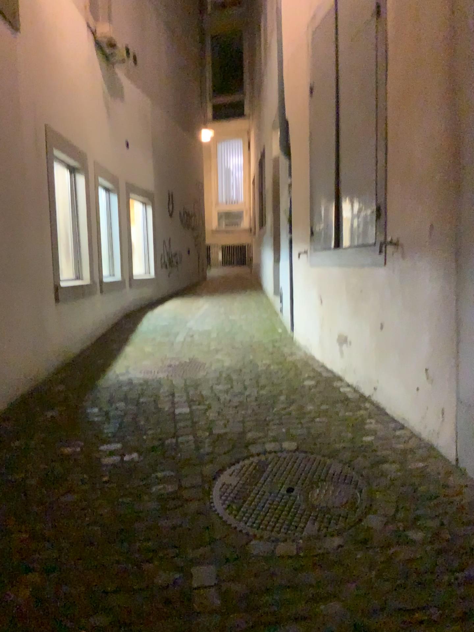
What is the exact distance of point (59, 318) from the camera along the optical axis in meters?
4.40

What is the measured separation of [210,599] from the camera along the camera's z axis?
1721 mm

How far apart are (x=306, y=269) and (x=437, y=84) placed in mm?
2436

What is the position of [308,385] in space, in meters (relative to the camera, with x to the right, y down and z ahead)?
(0.53, 0.55, 3.80)

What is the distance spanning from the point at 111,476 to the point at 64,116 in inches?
133

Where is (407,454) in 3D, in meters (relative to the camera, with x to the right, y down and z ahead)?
(0.86, 0.73, 2.63)

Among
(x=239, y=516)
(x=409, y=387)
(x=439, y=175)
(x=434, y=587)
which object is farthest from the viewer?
(x=409, y=387)

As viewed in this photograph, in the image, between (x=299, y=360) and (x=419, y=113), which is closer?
(x=419, y=113)

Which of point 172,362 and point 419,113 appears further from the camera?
point 172,362

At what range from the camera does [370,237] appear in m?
3.33

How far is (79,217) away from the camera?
483 cm

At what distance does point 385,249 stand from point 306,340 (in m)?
1.85

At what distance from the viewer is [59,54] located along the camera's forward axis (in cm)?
452

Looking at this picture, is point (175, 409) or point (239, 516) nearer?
point (239, 516)

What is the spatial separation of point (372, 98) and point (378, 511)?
2.36 meters

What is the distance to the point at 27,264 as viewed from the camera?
12.3ft

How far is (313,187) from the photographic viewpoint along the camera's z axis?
4.42 metres

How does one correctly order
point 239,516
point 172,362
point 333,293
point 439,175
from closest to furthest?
point 239,516 < point 439,175 < point 333,293 < point 172,362

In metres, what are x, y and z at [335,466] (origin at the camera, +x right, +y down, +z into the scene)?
(0.49, 0.77, 2.55)

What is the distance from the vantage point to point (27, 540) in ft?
6.73

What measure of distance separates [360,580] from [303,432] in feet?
3.98

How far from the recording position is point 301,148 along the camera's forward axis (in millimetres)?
4754

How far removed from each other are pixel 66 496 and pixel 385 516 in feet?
4.58
